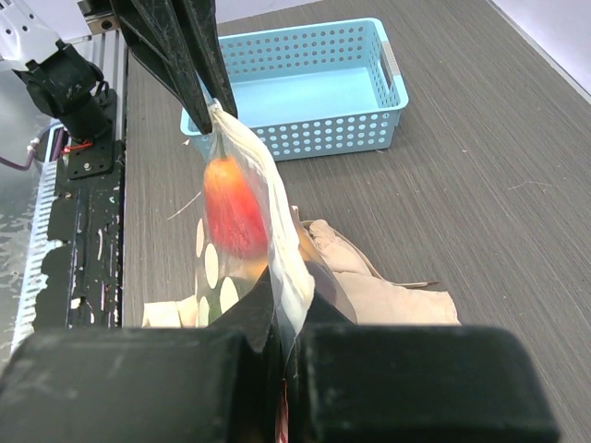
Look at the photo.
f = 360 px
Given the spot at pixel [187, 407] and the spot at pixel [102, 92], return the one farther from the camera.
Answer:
spot at pixel [102, 92]
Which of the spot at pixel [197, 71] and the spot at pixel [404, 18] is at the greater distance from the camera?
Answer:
spot at pixel [404, 18]
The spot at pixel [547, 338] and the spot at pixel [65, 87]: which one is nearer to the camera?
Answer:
spot at pixel [547, 338]
